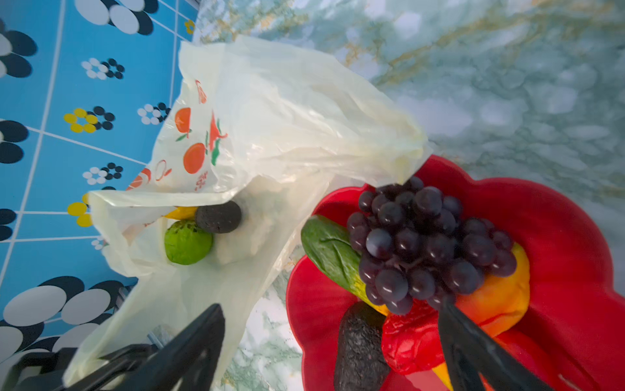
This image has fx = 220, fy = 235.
Input: If the gripper moves right, does it get farther from the red plate at pixel column 574, row 319?
Output: No.
Input: Compared with the red plate at pixel column 574, row 319, which side is the green fruit at pixel column 187, row 240 on in the image, left or right?
Output: Left.
Input: For the green fruit at pixel column 187, row 240, the stationary target, which direction must the dark round fruit at pixel column 478, row 246 be moved horizontally in the image?
Output: Left.
